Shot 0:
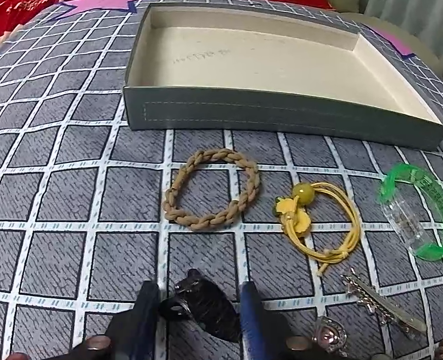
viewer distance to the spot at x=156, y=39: 0.284 metres
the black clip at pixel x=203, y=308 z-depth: 0.107 metres
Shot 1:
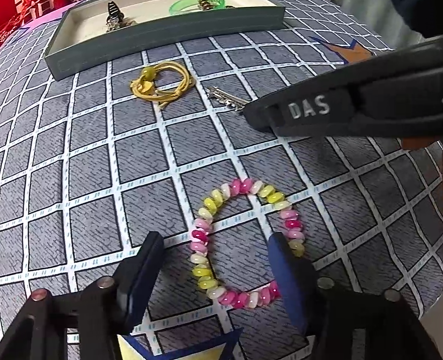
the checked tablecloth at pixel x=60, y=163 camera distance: 0.148 metres
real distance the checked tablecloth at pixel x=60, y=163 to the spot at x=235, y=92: 0.152 metres
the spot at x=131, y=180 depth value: 0.144 metres
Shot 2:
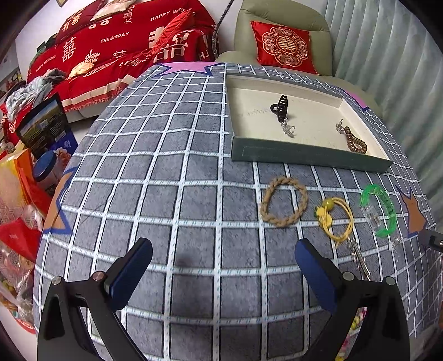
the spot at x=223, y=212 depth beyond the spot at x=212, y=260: 0.027 metres
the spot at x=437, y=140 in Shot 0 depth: 0.221 metres
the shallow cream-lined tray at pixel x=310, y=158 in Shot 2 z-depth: 0.190 metres
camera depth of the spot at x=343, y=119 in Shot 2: 0.297 metres
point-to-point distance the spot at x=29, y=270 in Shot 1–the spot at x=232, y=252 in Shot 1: 0.133 metres
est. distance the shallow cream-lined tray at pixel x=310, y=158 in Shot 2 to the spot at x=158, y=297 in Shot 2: 0.218 metres
